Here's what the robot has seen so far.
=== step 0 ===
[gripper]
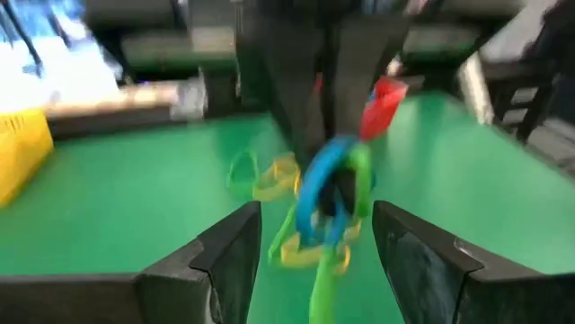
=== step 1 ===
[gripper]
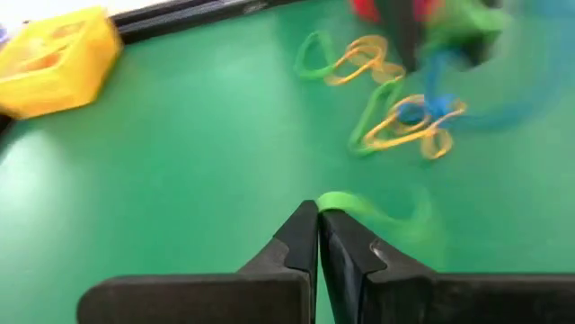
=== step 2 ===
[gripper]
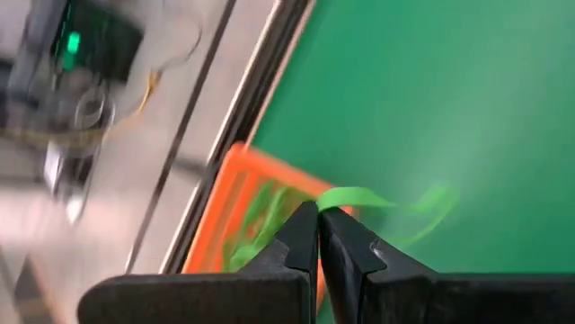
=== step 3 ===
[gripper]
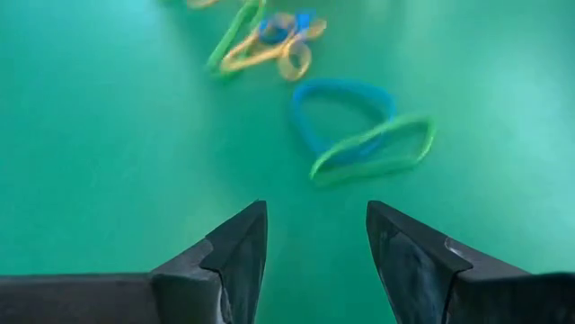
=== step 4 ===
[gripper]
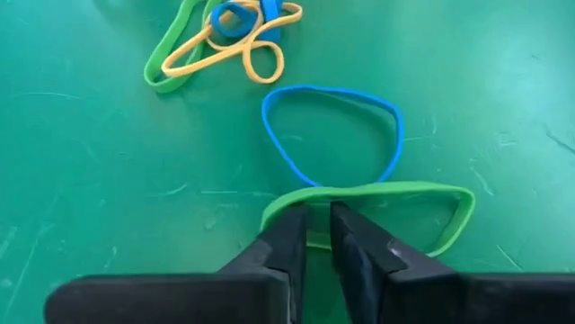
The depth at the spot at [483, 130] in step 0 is 39 centimeters.
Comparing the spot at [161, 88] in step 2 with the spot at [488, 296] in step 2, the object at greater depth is the spot at [161, 88] in step 2.
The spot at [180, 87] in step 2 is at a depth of 186 centimeters.
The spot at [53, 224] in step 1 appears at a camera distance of 24 centimeters.
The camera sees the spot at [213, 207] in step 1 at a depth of 22 centimeters.
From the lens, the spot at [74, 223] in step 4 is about 12 centimeters away.
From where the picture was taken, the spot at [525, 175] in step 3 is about 16 centimeters away.
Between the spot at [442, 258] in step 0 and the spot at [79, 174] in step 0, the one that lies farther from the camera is the spot at [79, 174] in step 0.
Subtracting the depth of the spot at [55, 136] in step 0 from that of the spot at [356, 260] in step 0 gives -18 centimeters.
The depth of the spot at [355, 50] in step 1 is 29 centimeters.
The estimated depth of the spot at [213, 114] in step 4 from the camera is 14 centimeters.
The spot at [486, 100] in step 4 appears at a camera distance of 13 centimeters.
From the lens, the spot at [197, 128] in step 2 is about 171 centimeters away.
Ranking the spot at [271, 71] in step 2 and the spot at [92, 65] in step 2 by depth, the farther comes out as the spot at [92, 65] in step 2.
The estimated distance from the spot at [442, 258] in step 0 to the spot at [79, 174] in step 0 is 42 centimeters.
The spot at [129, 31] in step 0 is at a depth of 12 centimeters.
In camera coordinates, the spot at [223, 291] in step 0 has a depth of 6 centimeters.
